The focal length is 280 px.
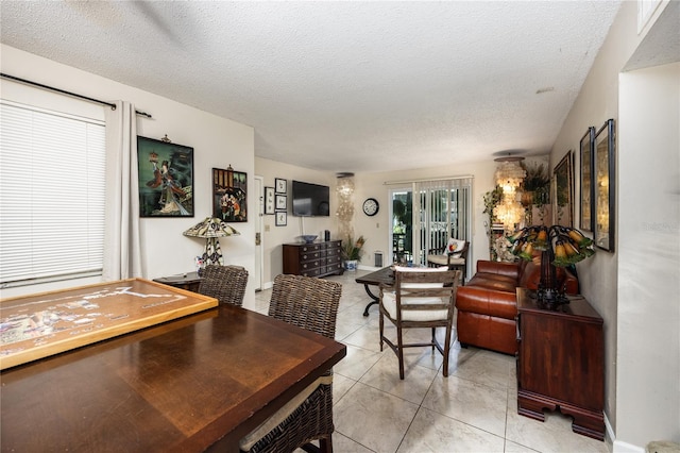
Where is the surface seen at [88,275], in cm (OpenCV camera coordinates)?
(-210, 41, 232)

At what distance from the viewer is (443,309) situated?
7.36ft

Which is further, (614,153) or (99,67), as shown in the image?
(99,67)

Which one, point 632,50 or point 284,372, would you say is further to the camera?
point 632,50

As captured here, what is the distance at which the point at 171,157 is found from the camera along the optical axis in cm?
277

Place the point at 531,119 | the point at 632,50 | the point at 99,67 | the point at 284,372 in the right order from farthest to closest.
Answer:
the point at 531,119 > the point at 99,67 > the point at 632,50 > the point at 284,372

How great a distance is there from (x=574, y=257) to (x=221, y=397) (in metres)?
2.14

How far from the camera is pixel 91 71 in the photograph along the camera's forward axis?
2270mm

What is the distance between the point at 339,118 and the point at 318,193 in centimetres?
321

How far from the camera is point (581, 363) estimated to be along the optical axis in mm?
1698

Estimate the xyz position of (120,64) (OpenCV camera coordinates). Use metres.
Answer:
(-1.70, -1.25, 2.15)

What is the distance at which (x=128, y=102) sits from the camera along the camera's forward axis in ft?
8.03

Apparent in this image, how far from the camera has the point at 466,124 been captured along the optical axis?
133 inches

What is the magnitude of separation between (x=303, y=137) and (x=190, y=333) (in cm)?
323

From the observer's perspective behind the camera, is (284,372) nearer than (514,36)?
Yes

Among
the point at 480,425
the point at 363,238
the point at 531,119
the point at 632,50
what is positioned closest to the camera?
the point at 632,50

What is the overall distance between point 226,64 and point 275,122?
122 centimetres

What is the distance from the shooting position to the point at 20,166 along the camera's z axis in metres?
1.97

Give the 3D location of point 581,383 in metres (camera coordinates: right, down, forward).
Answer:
(1.48, 0.96, 1.70)

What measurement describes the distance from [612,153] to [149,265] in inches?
141

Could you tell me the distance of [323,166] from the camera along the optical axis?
602cm

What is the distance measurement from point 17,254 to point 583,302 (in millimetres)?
4049

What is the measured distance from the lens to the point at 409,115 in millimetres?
3084
